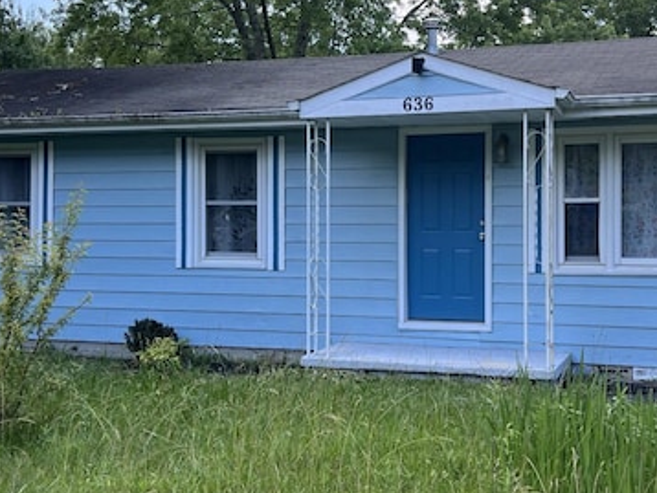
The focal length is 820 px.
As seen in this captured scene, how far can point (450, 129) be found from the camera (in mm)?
8105

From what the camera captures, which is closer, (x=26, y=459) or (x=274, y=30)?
(x=26, y=459)

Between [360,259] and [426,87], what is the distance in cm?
203

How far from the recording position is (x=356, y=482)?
13.1 ft

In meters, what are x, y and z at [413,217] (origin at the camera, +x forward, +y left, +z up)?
(8.30, -0.87, 0.30)

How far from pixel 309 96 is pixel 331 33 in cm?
1484

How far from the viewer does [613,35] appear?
2356cm

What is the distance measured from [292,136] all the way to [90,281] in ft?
9.41

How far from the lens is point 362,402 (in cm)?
576

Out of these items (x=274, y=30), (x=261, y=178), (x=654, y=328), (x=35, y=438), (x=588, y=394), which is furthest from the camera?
(x=274, y=30)

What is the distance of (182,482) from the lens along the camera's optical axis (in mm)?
4047

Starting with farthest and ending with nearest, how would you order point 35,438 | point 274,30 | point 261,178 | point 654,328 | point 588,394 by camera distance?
point 274,30, point 261,178, point 654,328, point 35,438, point 588,394

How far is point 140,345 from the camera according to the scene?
859cm

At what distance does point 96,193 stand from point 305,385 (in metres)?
4.16

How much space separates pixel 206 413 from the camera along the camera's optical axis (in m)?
5.50

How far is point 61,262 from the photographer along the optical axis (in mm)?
5405

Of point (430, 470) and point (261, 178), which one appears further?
point (261, 178)

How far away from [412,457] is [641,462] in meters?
1.30

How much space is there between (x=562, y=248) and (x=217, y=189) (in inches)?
147

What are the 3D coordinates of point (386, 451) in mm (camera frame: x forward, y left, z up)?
(4462, -317, -1114)

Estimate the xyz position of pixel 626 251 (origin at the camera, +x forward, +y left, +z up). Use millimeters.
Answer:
(7433, -2751, -51)

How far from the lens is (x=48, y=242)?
596cm

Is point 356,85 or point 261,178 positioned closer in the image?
point 356,85
